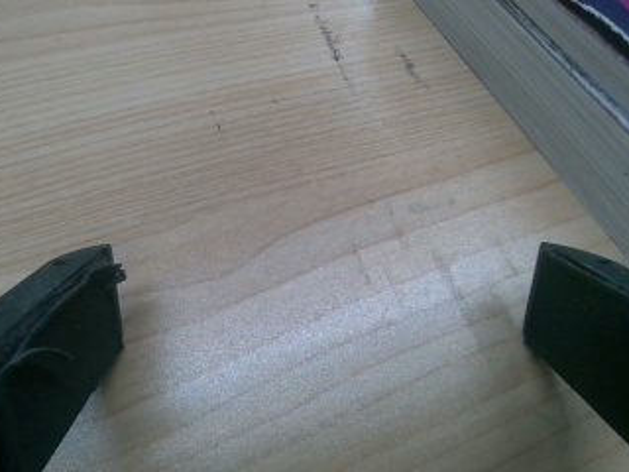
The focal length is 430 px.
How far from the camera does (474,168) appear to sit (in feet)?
0.403

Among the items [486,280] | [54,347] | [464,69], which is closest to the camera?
[54,347]

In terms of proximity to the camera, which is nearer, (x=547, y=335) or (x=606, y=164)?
(x=547, y=335)

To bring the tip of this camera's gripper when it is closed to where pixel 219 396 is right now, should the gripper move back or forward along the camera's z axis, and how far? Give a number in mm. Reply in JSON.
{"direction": "back", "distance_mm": 22}

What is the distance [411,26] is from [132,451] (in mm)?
149

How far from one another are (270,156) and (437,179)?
0.153ft

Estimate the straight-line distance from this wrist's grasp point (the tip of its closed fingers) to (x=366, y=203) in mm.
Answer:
21

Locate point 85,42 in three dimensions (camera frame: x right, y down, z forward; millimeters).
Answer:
(-77, -65, 136)

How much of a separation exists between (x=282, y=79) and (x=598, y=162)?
0.089 metres

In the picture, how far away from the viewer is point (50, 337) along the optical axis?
6.3 centimetres

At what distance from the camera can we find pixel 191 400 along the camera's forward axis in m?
0.091

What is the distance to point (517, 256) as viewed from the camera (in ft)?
0.366

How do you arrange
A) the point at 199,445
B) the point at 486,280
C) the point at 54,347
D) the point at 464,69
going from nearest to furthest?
the point at 54,347, the point at 199,445, the point at 486,280, the point at 464,69

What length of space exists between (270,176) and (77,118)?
0.203 feet

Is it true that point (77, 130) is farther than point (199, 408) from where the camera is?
Yes

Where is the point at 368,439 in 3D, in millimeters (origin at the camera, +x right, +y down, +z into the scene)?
(11, 43, 90)

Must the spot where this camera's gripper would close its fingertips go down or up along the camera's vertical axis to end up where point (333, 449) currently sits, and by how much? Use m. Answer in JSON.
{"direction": "down", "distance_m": 0.037}

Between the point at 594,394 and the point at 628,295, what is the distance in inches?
0.69

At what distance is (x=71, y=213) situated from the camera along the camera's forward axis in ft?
0.356

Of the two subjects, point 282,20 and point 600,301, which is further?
point 282,20

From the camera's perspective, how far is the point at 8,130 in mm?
119

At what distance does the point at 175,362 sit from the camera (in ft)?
0.309

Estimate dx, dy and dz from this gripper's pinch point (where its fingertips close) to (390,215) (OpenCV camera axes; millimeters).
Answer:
(20, -13, 1)

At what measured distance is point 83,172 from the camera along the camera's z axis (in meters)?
0.114

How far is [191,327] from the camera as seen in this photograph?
0.098 metres

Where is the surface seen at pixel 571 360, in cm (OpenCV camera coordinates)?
(4.3, 2.1, 7.6)
